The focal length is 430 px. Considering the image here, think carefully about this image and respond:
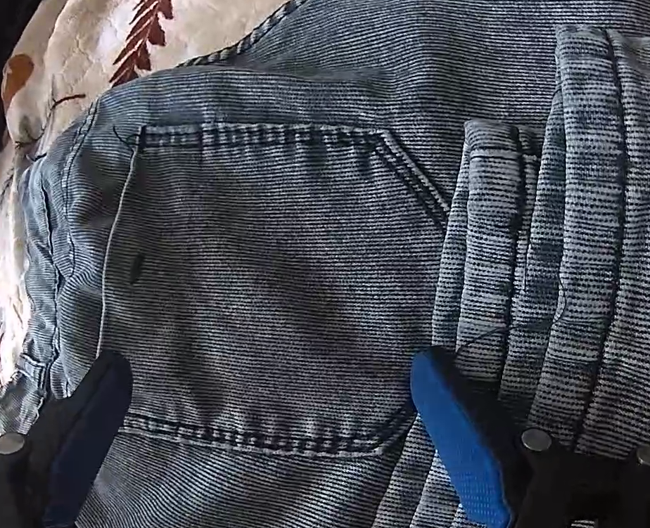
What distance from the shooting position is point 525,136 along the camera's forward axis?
3.82 inches

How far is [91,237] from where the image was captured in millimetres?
147

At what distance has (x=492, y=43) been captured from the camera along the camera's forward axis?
0.335ft

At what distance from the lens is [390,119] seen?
11.6cm

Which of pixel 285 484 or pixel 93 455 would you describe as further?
pixel 285 484

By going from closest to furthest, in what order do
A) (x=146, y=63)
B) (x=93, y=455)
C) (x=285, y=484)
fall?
(x=93, y=455) < (x=285, y=484) < (x=146, y=63)

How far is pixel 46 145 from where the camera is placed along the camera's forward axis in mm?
276

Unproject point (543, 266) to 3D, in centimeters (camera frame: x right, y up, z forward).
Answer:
(5.0, -0.1, 9.0)

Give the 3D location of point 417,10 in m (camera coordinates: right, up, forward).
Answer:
(0.030, 0.075, 0.112)

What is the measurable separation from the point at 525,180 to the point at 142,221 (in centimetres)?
12.2

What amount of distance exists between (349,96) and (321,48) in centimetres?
2.3

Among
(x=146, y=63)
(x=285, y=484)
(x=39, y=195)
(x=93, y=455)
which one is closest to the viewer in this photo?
(x=93, y=455)

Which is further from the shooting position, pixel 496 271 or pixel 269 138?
pixel 269 138

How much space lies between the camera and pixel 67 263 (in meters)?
0.171

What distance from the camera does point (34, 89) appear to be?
0.324 metres

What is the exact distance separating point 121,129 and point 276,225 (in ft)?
0.274

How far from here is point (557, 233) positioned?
0.289ft

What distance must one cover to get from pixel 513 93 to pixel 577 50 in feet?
0.077

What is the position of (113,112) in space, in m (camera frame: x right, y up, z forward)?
(-0.089, 0.064, 0.160)

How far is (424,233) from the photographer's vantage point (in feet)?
0.368

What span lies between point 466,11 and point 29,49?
440mm

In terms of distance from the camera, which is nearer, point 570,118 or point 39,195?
point 570,118

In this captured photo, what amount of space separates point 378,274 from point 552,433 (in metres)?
0.062
